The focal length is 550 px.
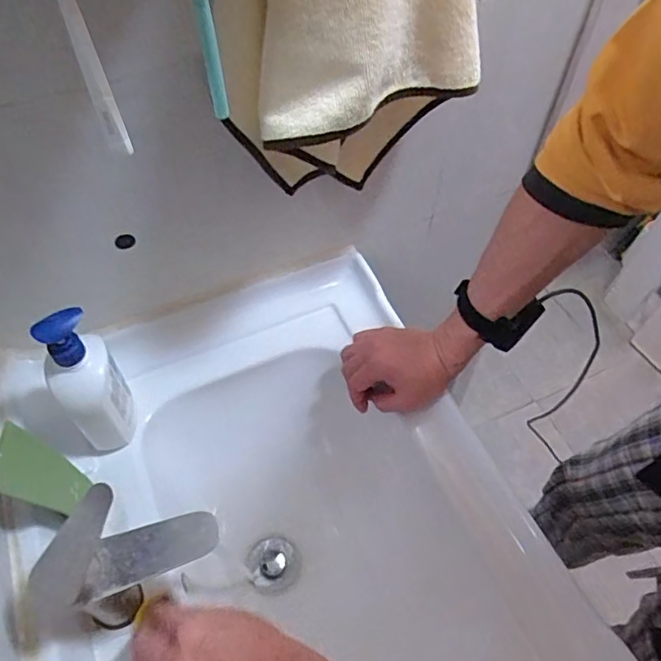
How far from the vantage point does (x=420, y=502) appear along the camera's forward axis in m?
0.741

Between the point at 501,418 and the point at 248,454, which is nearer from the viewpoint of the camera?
the point at 248,454

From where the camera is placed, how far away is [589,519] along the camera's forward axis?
89.7 centimetres

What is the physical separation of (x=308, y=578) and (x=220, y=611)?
0.724 ft

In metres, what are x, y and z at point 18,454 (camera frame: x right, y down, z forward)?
(-0.275, 0.109, 0.480)

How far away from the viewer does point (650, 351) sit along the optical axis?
62.23 inches

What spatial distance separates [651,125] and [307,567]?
0.592 m

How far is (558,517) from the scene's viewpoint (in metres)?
1.014

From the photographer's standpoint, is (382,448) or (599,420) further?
(599,420)

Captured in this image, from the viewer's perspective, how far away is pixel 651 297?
151.0 centimetres

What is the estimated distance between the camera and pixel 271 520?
69.4cm

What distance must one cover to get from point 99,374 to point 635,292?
5.158ft

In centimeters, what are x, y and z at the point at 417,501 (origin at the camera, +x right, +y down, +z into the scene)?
(11.8, 23.2, 74.1)

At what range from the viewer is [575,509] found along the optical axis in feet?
3.058

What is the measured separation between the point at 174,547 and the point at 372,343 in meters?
0.311

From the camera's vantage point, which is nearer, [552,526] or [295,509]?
[295,509]

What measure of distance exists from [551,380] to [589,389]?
155mm

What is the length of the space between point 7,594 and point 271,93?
0.472 m

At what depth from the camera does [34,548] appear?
0.518 m

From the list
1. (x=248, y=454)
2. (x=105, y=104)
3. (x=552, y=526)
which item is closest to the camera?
(x=105, y=104)

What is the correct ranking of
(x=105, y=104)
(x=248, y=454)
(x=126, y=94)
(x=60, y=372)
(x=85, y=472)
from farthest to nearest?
1. (x=248, y=454)
2. (x=85, y=472)
3. (x=60, y=372)
4. (x=126, y=94)
5. (x=105, y=104)

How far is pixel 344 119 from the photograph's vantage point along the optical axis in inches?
17.44

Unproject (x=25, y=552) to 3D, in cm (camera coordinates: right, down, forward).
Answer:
(-28.5, 20.8, 50.9)
